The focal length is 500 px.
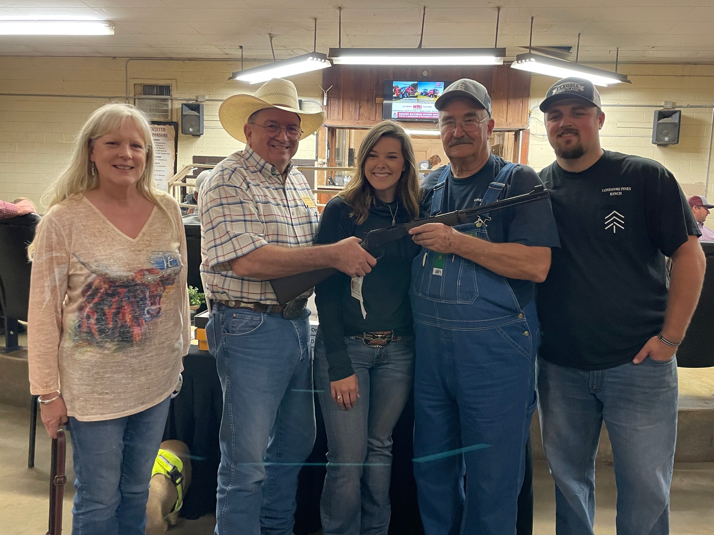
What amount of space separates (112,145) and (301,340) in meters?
0.87

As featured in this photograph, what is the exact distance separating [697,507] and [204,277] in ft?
8.55

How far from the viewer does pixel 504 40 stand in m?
6.45

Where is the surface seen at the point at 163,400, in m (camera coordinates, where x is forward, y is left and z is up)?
(1.64, 0.63, -0.43)

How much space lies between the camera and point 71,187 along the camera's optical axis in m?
1.48

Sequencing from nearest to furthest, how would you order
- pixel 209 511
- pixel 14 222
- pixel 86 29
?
pixel 209 511 < pixel 14 222 < pixel 86 29

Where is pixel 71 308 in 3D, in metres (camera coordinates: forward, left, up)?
(1.46, 0.83, -0.12)

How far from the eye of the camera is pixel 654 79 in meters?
7.27

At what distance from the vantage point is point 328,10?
5500mm

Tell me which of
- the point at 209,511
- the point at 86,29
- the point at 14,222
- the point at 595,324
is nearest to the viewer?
the point at 595,324

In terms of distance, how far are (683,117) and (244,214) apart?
783cm

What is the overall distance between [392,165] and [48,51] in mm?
8220

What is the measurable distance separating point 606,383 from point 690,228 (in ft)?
1.88

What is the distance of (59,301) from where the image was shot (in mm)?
1439

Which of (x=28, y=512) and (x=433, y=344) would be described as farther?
(x=28, y=512)

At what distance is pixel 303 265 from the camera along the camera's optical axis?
1.65 metres

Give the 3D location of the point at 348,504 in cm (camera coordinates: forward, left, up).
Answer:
(175, 3, -83)

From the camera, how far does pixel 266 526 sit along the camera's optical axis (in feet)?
6.20

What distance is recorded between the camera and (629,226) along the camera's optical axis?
5.32 feet

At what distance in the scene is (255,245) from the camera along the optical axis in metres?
1.62

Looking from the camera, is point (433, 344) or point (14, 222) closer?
point (433, 344)

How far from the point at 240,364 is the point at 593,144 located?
1.40m

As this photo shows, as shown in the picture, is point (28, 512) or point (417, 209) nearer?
point (417, 209)
